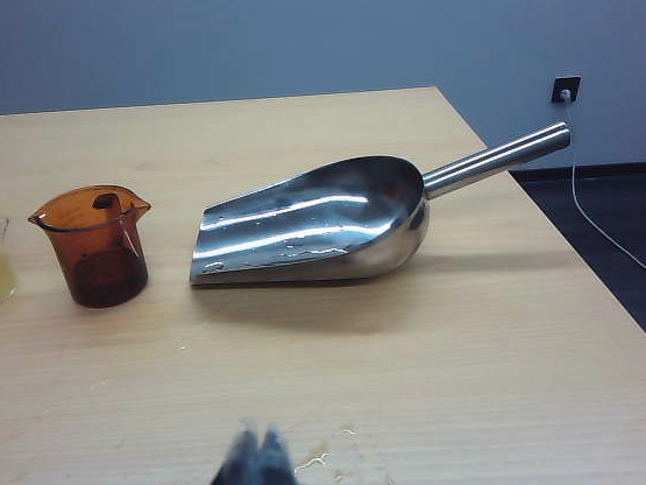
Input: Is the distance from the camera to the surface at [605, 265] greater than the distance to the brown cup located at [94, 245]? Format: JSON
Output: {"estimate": true}
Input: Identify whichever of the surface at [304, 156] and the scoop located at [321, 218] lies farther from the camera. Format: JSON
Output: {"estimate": "surface at [304, 156]"}
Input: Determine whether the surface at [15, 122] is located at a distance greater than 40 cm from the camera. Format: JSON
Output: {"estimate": true}
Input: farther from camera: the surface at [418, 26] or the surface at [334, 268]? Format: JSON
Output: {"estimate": "surface at [418, 26]"}
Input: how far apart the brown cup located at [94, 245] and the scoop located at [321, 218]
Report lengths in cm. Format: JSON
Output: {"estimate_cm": 15.1}
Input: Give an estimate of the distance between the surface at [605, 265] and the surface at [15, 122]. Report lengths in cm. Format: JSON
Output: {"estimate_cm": 160.2}
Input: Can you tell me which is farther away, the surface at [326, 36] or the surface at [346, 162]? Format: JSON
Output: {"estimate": "surface at [326, 36]"}
